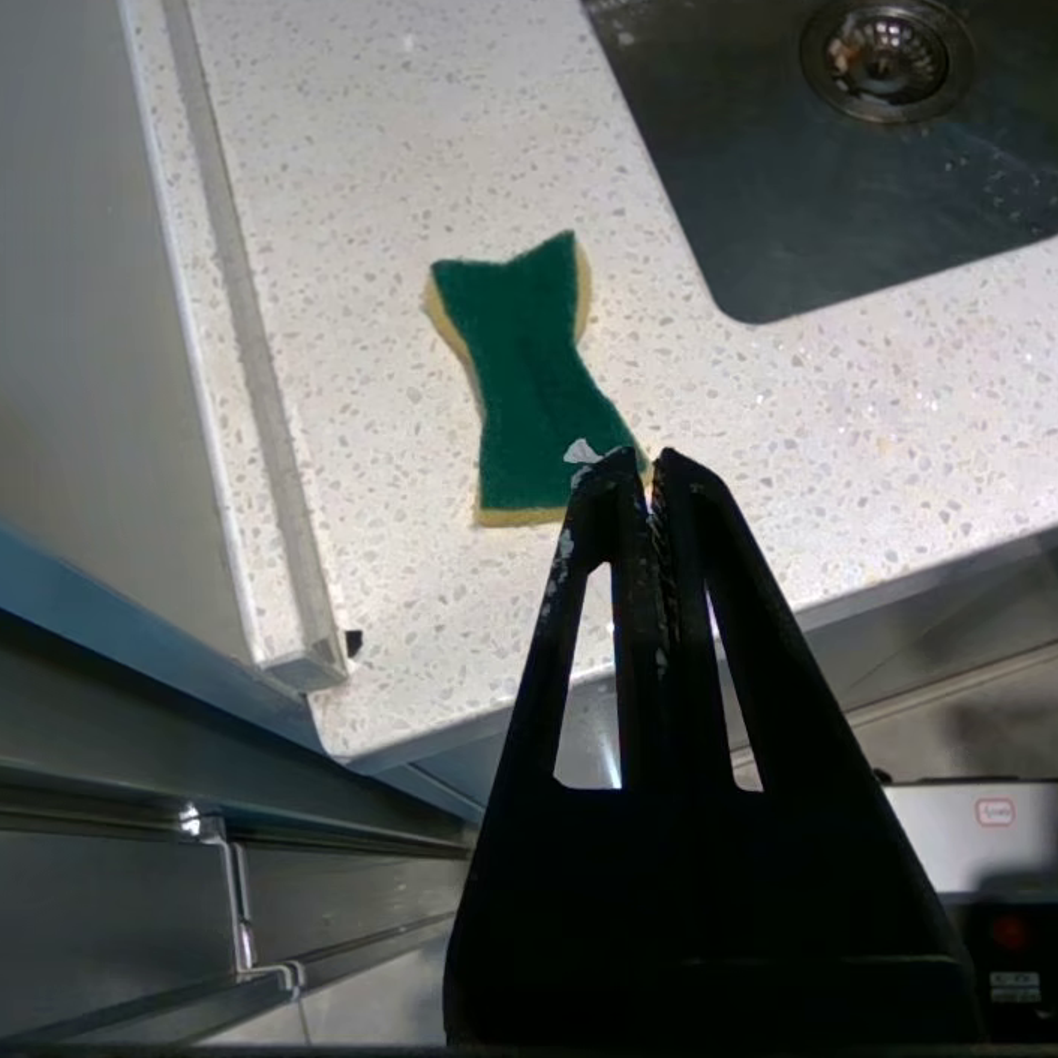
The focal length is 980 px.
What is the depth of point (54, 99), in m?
0.255
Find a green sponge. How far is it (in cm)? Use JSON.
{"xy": [505, 306], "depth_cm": 34.0}
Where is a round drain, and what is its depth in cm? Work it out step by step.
Position in the image: (884, 41)
Edges: (802, 56), (971, 56)
Size in pixels = 971 − 802 = 169 px
Real size ≈ 11.6 cm
Distance = focal length × real size ÷ size in pixels = 980 × 11.6 ÷ 169 = 67.3 cm
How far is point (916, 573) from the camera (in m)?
0.307
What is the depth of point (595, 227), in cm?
35.7
